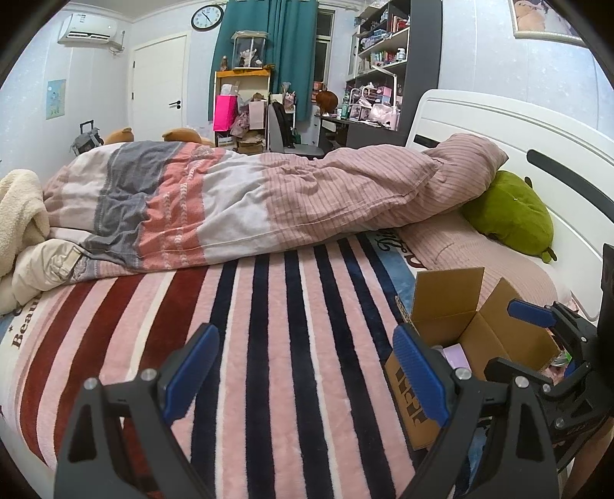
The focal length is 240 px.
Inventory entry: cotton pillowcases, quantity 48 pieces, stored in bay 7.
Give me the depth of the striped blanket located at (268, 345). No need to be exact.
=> about 343 mm
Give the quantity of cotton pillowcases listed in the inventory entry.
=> 48 pieces
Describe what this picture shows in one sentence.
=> A bedroom with a bed covered by a striped blanket and a bunched-up duvet, an open cardboard box and a green plush pillow on it, a cluttered desk and shelves behind, and black robotic grippers with blue pads in the foreground.
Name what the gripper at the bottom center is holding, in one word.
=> Nothing
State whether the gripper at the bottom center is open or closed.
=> It is open.
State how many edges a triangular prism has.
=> Nine edges
